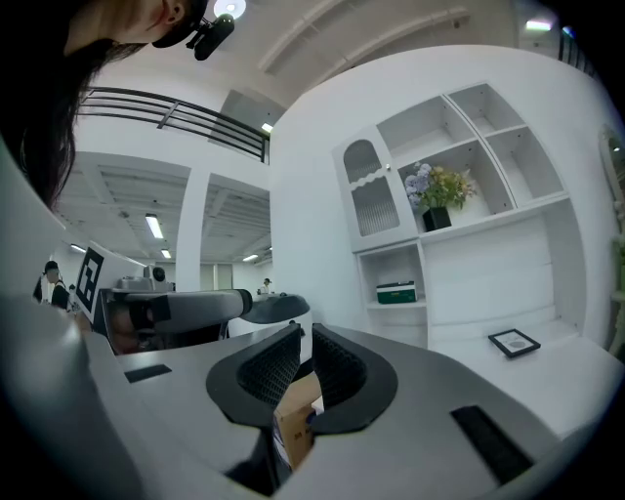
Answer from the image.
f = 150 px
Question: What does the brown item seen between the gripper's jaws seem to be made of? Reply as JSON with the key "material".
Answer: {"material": "cardboard"}

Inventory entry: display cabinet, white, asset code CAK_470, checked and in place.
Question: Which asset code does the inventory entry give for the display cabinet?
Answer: The asset code given for the display cabinet is CAK_470.

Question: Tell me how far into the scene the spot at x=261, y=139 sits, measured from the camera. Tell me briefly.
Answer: Close to 7.1 feet.

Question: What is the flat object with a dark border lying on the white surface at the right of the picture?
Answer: It looks like a small picture frame with a black border.

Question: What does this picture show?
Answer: A fisheye view over a gripper's dark jaws shows a bright white indoor space with a shelving unit holding flowers and a green box, and part of a person at the upper left.

